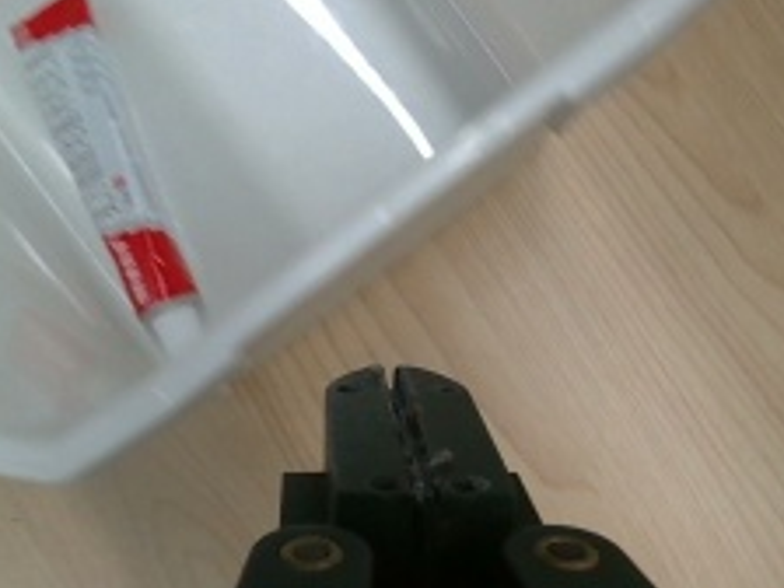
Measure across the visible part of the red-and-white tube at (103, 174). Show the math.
Physical size ≈ 2.4 cm
Edges: (77, 184), (142, 160)
Size in the image = √((142 − 77)² + (184 − 160)²) = 69 px
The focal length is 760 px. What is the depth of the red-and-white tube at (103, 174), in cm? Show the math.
Depth = focal length × physical size / size in the image = 760 × 2.4 / 69 = 26.4 cm
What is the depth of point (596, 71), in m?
0.246
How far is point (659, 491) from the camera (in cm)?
25.1
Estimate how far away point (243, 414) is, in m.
0.261
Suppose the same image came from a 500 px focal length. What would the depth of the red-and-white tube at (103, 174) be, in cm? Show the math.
Depth = focal length × physical size / size in the image = 500 × 2.4 / 69 = 17.4 cm
